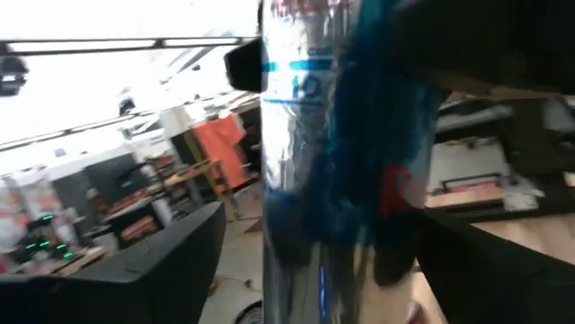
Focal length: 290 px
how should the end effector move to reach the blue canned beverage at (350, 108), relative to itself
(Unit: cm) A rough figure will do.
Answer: right 0 / up 4 / back 3
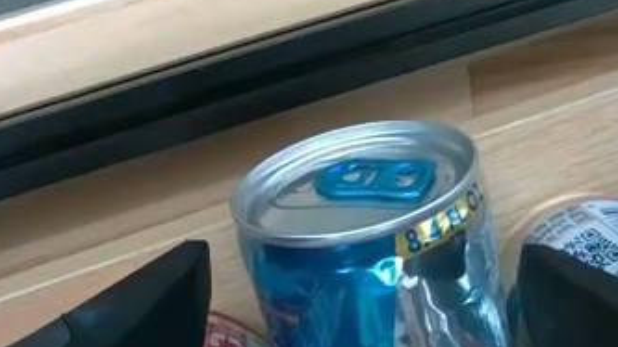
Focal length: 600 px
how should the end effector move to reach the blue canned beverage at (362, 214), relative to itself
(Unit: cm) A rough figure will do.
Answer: left 0 / up 1 / forward 0
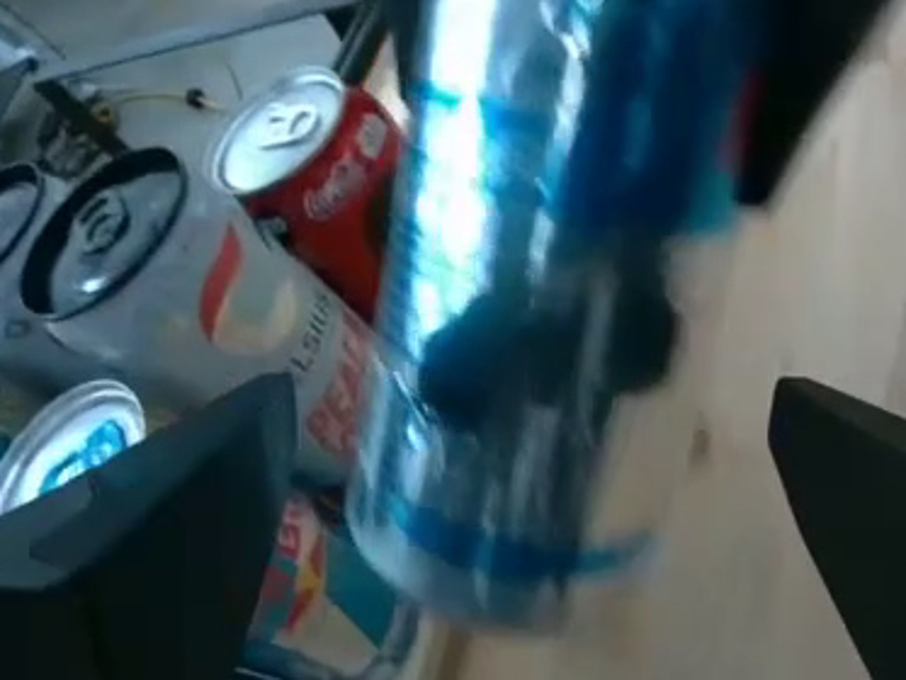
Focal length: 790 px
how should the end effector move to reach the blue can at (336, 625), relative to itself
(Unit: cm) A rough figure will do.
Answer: left 5 / down 12 / forward 9
